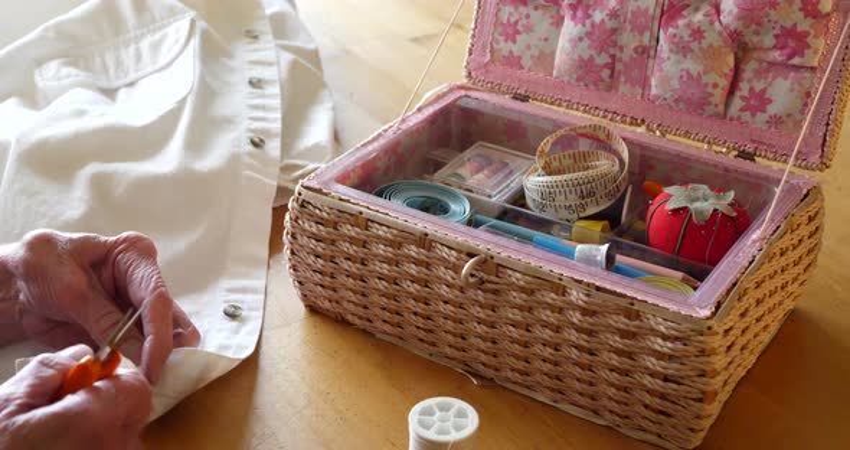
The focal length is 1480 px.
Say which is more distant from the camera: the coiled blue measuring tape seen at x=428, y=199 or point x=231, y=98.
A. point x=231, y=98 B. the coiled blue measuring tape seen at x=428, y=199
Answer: A
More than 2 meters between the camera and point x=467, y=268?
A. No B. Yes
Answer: A
